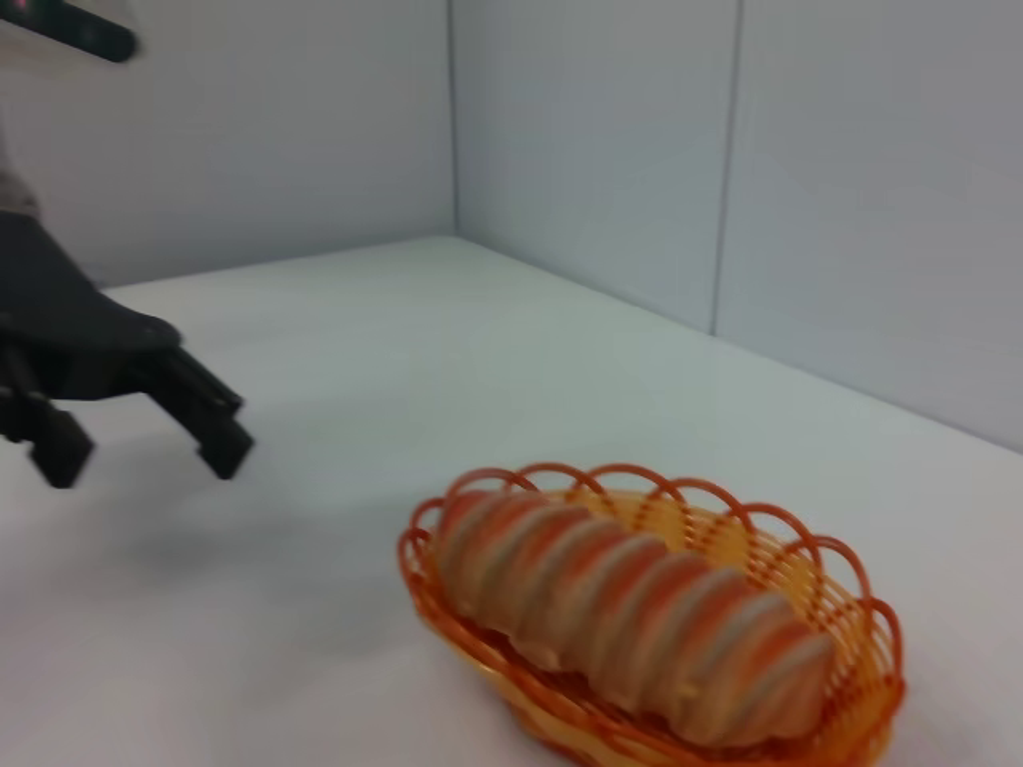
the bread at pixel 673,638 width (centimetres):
5.2
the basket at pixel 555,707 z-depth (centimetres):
28.3
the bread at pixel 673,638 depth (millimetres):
297
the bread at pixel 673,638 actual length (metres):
0.143
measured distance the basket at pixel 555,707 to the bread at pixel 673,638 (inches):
1.7
